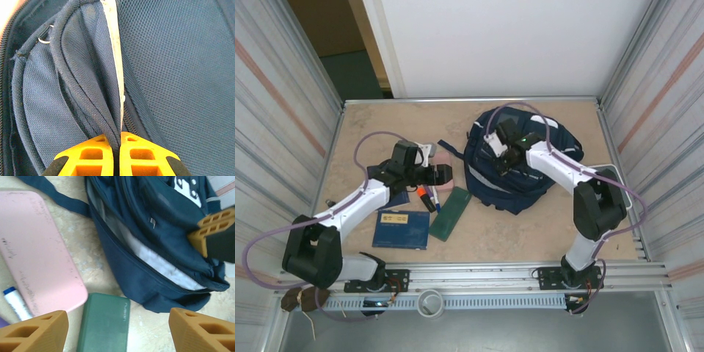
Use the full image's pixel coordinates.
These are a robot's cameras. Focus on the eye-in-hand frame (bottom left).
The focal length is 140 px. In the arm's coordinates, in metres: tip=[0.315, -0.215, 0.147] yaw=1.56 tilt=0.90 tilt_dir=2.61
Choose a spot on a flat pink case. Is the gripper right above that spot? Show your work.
Flat pink case: pixel (36, 249)
Going straight down, the gripper lands at: (73, 310)
Offset right in the image ≈ -0.050 m
Offset up in the image ≈ 0.068 m
Image right, in the arm's axes = (cos(yaw), sin(yaw)) = (cos(1.56), sin(1.56)) = (0.011, 1.000)
Image up, in the arm's axes = (-sin(yaw), cos(yaw)) = (-1.000, 0.011)
Move = offset right × image right + offset up × image up = -0.050 × (0.011, 1.000) + 0.068 × (-1.000, 0.011) = (-0.069, -0.049) m
Target = tip + move = (0.315, -0.215) + (-0.069, -0.049) = (0.246, -0.264) m
Length of the move = √((-0.069)² + (-0.049)²) = 0.085 m
Lined up (within 0.02 m)? 0.085 ≥ 0.02, so no
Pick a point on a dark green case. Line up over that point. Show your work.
Dark green case: pixel (104, 326)
Going straight down, the gripper lands at: (73, 310)
Offset right in the image ≈ 0.048 m
Offset up in the image ≈ -0.022 m
Image right, in the arm's axes = (cos(yaw), sin(yaw)) = (cos(1.56), sin(1.56)) = (0.011, 1.000)
Image up, in the arm's axes = (-sin(yaw), cos(yaw)) = (-1.000, 0.011)
Move = offset right × image right + offset up × image up = 0.048 × (0.011, 1.000) + (-0.022) × (-1.000, 0.011) = (0.023, 0.048) m
Target = tip + move = (0.315, -0.215) + (0.023, 0.048) = (0.338, -0.167) m
Length of the move = √(0.023² + 0.048²) = 0.053 m
Lined up before the move (within 0.02 m)? 0.053 ≥ 0.02, so no
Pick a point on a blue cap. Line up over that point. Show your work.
Blue cap: pixel (10, 290)
Going straight down, the gripper lands at: (73, 310)
Offset right in the image ≈ -0.069 m
Offset up in the image ≈ 0.021 m
Image right, in the arm's axes = (cos(yaw), sin(yaw)) = (cos(1.56), sin(1.56)) = (0.011, 1.000)
Image up, in the arm's axes = (-sin(yaw), cos(yaw)) = (-1.000, 0.011)
Move = offset right × image right + offset up × image up = -0.069 × (0.011, 1.000) + 0.021 × (-1.000, 0.011) = (-0.022, -0.069) m
Target = tip + move = (0.315, -0.215) + (-0.022, -0.069) = (0.293, -0.284) m
Length of the move = √((-0.022)² + (-0.069)²) = 0.072 m
Lined up before the move (within 0.02 m)? 0.072 ≥ 0.02, so no
